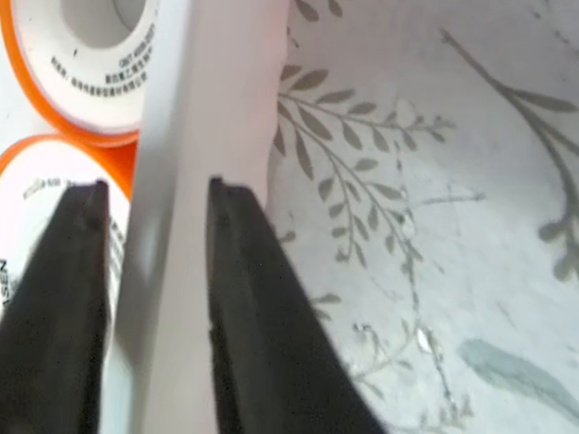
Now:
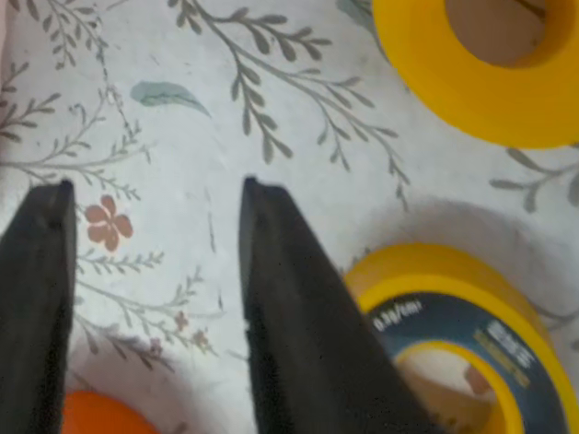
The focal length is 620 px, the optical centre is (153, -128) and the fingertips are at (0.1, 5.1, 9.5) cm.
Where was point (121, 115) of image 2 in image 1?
[440, 375]
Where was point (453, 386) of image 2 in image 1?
out of view
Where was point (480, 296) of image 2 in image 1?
out of view
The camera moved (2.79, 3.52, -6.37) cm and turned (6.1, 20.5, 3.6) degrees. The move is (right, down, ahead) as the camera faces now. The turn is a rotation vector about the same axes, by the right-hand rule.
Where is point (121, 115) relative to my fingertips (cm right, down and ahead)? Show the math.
Match in image 1: (440, 375)
Lens distortion: small
Corrected for the turn = (440, 375) rotated by (-6.1, -20.5, -3.6) degrees = (245, 420)
Shift in y = 420 - 115 = 305 px
Pixels from centre = 420 - (-128) = 548 px
Depth = (focal length × move down - pixels from centre × move ahead) / shift = (620 × 3.52 - 548 × (-6.37)) / 305 = (2182.4 - (-3490.76)) / 305 = 5673.16 / 305 = 18.6 cm
Right of the camera ≈ -0.9 cm
Down from the camera ≈ 6.8 cm
Offset = (right, down, depth) - fingertips = (-0.9, 6.8, 18.6) - (0.1, 5.1, 9.5) = (-1.0, 1.7, 9.1) cm
Between the fingers? no
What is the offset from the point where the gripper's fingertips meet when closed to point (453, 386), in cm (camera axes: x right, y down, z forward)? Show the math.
Match in image 1: out of view, so can't triangulate
Depth by eye ≈ 15.3 cm
Right of the camera ≈ 7.4 cm
Down from the camera ≈ 11.9 cm
Offset = (right, down, depth) - fingertips = (7.4, 11.9, 15.3) - (0.1, 5.1, 9.5) = (7.3, 6.8, 5.8) cm
Between the fingers? no
